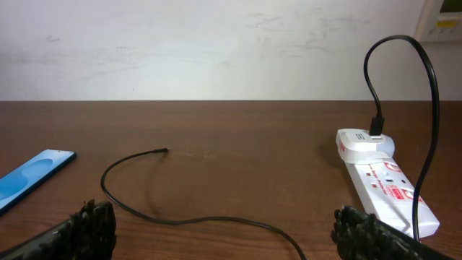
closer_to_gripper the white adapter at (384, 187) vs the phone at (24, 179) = white adapter
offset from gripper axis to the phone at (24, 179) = 33.4 cm to the left, 16.0 cm down
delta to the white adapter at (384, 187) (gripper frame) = 19.9 cm to the right, 12.1 cm down, 17.0 cm forward
